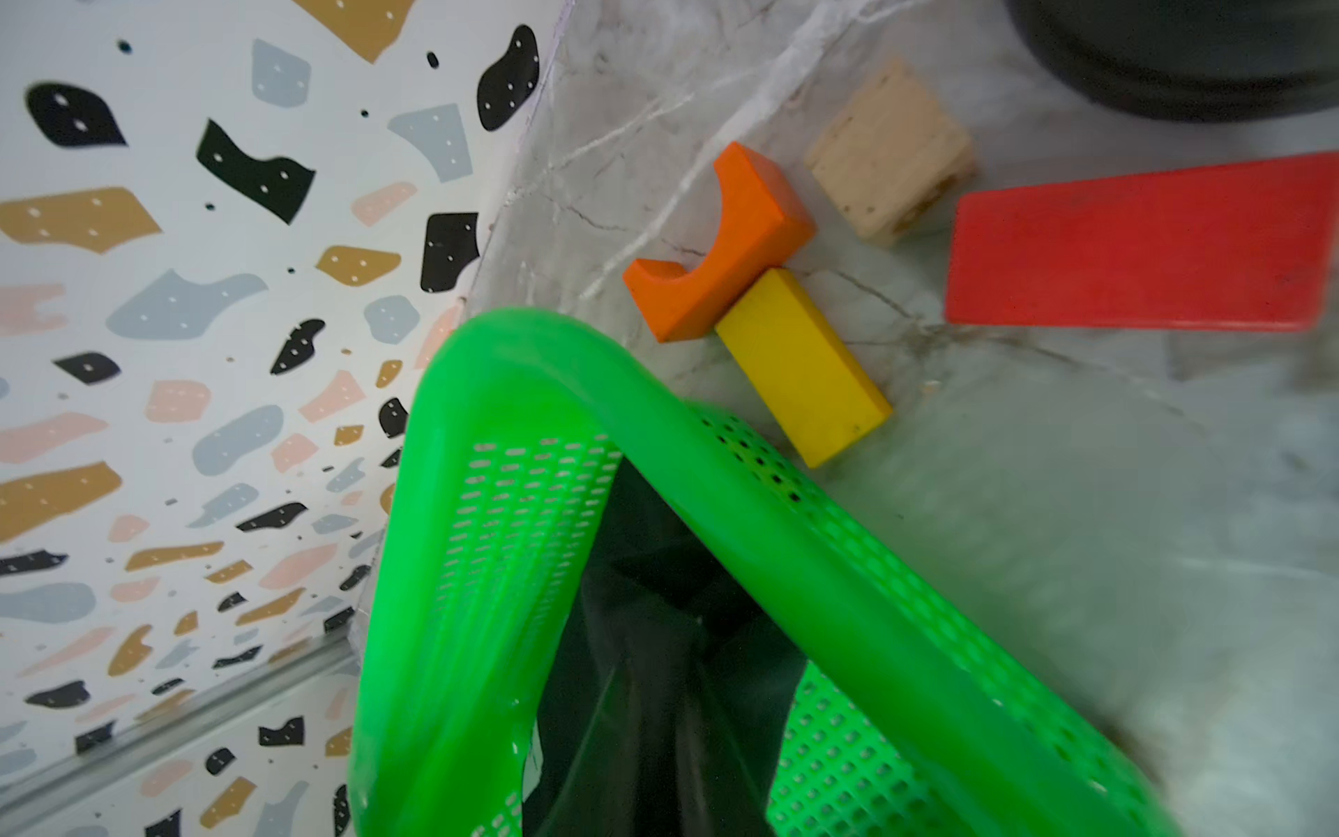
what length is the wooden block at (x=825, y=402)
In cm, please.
5.9 cm

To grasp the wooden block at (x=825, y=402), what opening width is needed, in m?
0.031 m

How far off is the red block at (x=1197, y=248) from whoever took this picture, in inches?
3.5 in

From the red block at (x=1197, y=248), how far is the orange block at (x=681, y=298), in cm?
12.0 cm

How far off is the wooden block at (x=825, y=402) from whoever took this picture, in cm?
15.3 cm

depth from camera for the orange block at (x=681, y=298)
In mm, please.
162 mm

